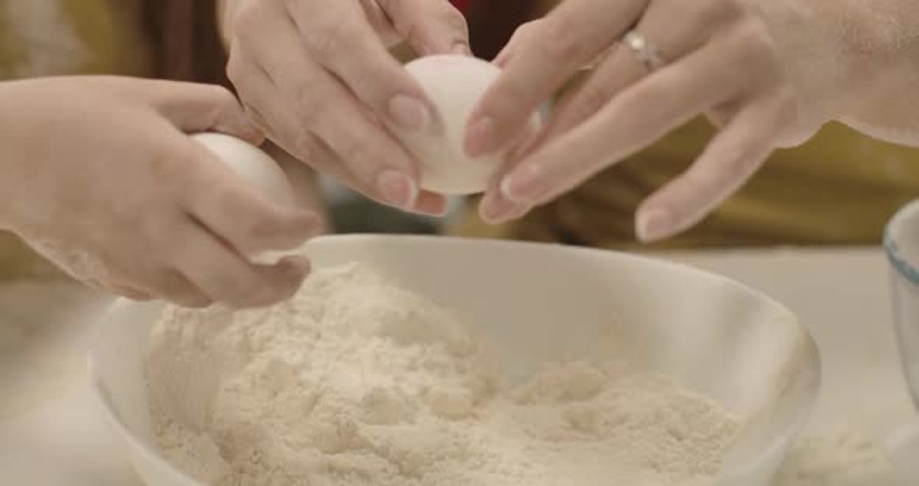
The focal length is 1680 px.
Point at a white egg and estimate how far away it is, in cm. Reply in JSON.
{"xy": [452, 125], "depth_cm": 52.6}
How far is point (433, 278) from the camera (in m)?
0.650
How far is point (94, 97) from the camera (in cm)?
51.8
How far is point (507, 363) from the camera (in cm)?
64.5
